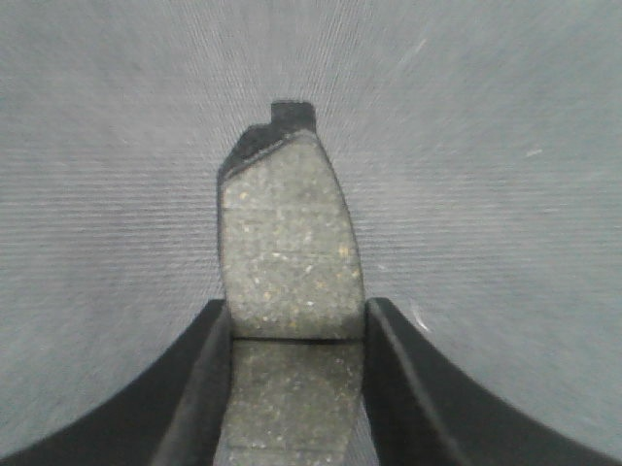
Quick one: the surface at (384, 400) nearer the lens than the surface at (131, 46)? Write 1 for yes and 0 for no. 1
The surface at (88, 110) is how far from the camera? The photo places the surface at (88, 110) at a depth of 0.195 metres.
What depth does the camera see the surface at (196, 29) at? The depth of the surface at (196, 29) is 0.204 metres.
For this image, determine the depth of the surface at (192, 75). The z-distance from the camera to the surface at (192, 75) is 0.201 metres.
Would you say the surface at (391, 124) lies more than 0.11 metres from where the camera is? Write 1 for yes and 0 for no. 1
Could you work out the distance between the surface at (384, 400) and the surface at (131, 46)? From the surface at (384, 400) to the surface at (131, 46) it is 0.171 metres.
